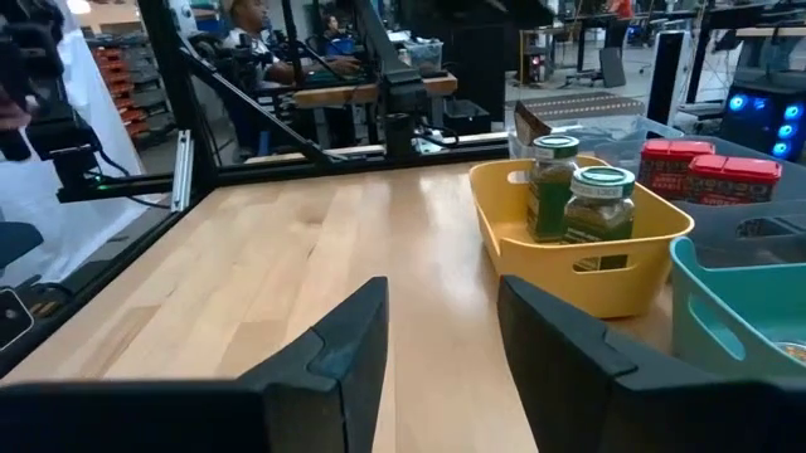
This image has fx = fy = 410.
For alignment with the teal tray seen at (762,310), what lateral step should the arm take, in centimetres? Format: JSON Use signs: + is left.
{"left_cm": -25.9}
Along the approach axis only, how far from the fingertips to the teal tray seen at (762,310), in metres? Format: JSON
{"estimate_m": 0.163}
